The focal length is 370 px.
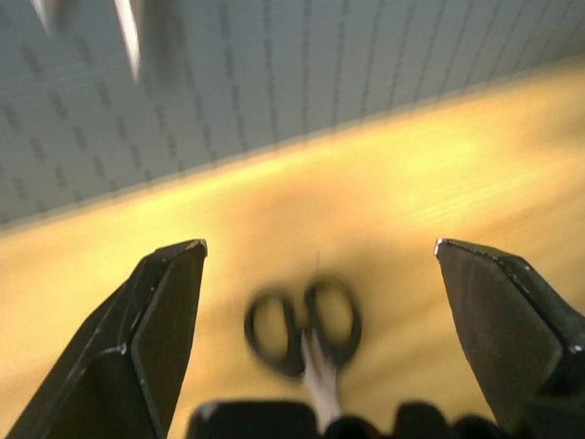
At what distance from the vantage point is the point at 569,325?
63 mm

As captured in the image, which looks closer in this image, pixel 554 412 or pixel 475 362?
pixel 554 412

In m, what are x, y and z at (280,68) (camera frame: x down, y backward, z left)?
(-0.128, -0.310, 0.010)

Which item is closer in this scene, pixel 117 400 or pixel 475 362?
pixel 117 400

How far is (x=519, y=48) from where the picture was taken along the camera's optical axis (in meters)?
0.41

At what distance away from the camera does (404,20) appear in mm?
324

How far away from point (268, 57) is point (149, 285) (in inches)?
10.54

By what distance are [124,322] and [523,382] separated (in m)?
0.08

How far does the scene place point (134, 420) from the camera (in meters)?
0.07

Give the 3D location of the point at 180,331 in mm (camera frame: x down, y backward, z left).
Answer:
(25, -81, 25)

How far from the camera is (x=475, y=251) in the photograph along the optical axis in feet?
0.29

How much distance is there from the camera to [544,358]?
2.53 inches

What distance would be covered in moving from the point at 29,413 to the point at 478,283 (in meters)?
0.09

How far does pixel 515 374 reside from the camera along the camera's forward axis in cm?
7.2

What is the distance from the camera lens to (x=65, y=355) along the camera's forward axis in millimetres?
61

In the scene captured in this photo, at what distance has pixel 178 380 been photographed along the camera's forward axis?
0.08 m

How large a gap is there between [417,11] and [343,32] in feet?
0.24

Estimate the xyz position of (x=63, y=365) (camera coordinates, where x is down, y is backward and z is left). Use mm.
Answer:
(24, -59, 37)

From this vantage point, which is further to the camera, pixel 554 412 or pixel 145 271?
pixel 145 271

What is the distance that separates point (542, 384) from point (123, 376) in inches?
2.91
